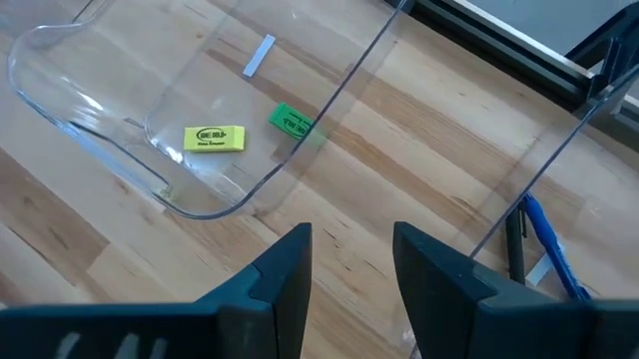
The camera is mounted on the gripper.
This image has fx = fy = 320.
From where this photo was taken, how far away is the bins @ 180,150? 281mm
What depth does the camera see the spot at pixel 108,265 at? 262mm
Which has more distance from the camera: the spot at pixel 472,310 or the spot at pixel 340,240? The spot at pixel 340,240
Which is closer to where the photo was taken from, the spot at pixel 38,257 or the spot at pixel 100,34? The spot at pixel 38,257
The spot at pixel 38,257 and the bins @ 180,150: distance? 144mm
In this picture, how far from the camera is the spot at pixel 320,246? 262mm
